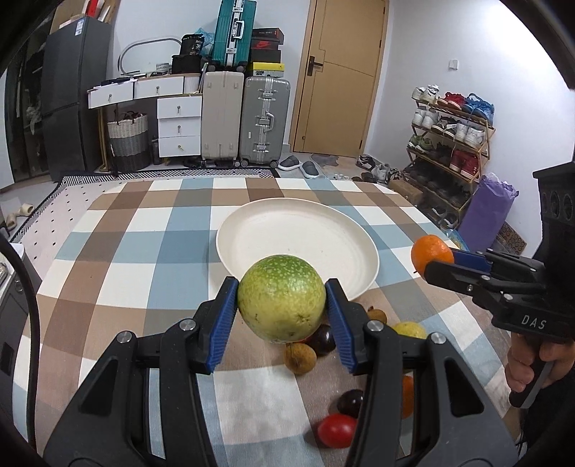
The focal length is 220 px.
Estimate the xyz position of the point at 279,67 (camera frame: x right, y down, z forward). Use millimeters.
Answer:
(-24, -1487, 1704)

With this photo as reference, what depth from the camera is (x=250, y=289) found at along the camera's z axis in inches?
3.99

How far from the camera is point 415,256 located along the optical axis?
0.152 meters

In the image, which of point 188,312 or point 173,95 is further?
point 173,95

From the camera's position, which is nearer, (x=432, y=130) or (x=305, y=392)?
(x=305, y=392)

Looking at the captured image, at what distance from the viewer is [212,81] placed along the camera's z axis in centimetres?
157.0

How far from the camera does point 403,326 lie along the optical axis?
0.152 metres

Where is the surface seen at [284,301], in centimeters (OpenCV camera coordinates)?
(0.1, 3.4, 9.4)

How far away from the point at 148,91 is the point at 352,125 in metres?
2.526

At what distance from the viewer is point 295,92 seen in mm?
2332

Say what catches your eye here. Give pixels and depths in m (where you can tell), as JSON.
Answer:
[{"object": "speckled green fruit", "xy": [282, 298], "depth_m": 0.095}, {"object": "cream plate", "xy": [252, 244], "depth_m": 0.277}, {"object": "red tomato", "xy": [337, 430]}, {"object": "dark plum", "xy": [350, 402], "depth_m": 0.115}, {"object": "small brown fruit", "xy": [300, 359], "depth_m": 0.143}]

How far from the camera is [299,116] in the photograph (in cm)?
253.8

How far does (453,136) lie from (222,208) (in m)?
1.543

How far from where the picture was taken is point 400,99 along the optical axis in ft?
7.016

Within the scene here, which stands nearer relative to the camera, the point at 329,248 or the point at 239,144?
the point at 329,248

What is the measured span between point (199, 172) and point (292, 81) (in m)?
1.551

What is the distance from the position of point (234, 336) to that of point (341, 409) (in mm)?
111

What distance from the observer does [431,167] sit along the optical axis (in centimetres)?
150.7
